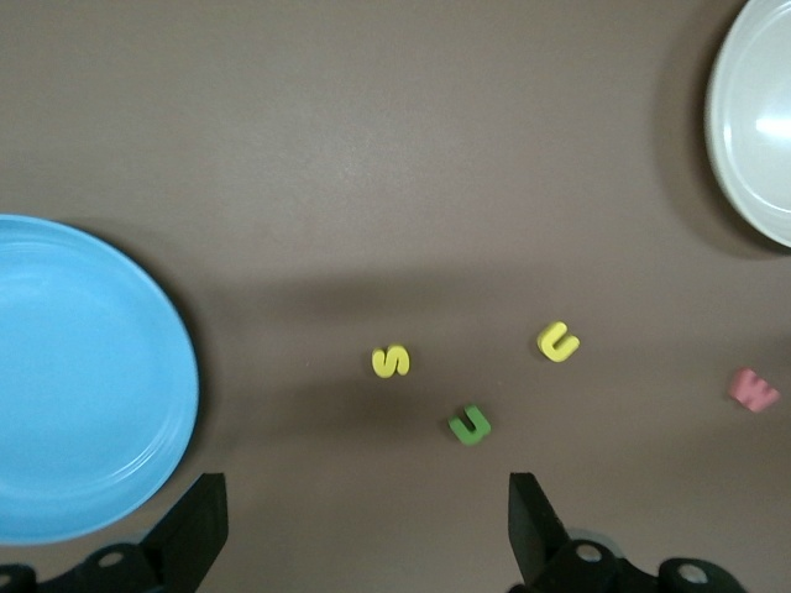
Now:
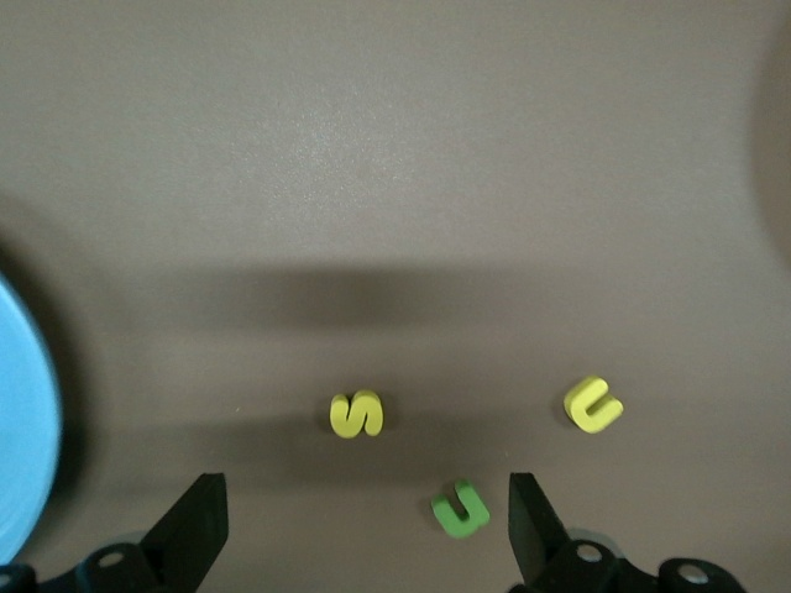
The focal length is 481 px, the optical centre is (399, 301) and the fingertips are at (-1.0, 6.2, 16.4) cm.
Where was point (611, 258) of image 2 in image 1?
[562, 236]
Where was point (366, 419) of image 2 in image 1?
[397, 364]
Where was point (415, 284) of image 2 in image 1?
[425, 267]
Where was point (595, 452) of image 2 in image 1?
[561, 375]
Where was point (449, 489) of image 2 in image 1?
[460, 411]
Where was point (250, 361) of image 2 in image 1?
[314, 329]
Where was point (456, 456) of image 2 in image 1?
[464, 386]
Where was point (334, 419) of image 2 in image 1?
[375, 365]
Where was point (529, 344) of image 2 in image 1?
[508, 301]
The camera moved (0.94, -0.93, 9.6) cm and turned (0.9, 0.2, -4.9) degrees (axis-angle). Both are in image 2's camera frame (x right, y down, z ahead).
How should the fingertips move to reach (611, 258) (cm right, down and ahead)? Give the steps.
Match in image 1: (562, 236)
Lens distortion: small
With the camera's turn undone = (562, 236) rotated by (-0.9, -0.2, 4.9) degrees = (564, 258)
Shift in x = 564 - 611 = -47 px
Pixels from centre = 564 - 399 = 165 px
Depth = (focal length × move right - pixels from centre × move ahead) / shift = (481 × 0.94 - 165 × 9.6) / (-47) = (452.14 - 1584) / (-47) = -1131.86 / (-47) = 24.1 cm
Right of the camera = (x - centre x) × depth / focal length = (611 - 399) × 24.1 / 481 = 10.6 cm
Down from the camera = (y - centre y) × depth / focal length = (258 - 301) × 24.1 / 481 = -2.2 cm
From the fingertips = (right, down, depth) - fingertips = (10.6, -2.2, 24.1) - (-1.0, 6.2, 16.4) = (11.6, -8.4, 7.7) cm
Between the fingers? no
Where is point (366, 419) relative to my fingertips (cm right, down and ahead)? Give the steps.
Match in image 1: (397, 364)
Lens distortion: small
With the camera's turn undone = (397, 364) rotated by (-0.9, -0.2, 4.9) degrees = (390, 371)
Shift in y = 371 - 419 = -48 px
Pixels from centre = 371 - 301 = 70 px
Depth = (focal length × move down - pixels from centre × move ahead) / shift = (481 × (-0.93) - 70 × 9.6) / (-48) = (-447.33 - 672) / (-48) = -1119.33 / (-48) = 23.3 cm
Right of the camera = (x - centre x) × depth / focal length = (366 - 399) × 23.3 / 481 = -1.6 cm
Down from the camera = (y - centre y) × depth / focal length = (419 - 301) × 23.3 / 481 = 5.7 cm
From the fingertips = (right, down, depth) - fingertips = (-1.6, 5.7, 23.3) - (-1.0, 6.2, 16.4) = (-0.6, -0.5, 6.9) cm
Between the fingers? no
